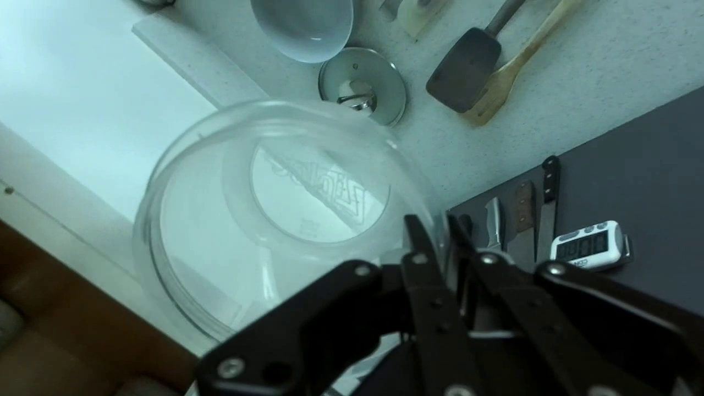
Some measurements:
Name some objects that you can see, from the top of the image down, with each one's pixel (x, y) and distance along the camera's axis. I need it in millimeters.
white bowl: [307, 31], 679 mm
black spatula: [457, 82], 611 mm
wooden spatula: [496, 91], 636 mm
silver handled knife: [551, 166], 663 mm
silver handled knife: [494, 219], 675 mm
white digital timer: [603, 246], 455 mm
brown handled knife: [521, 248], 580 mm

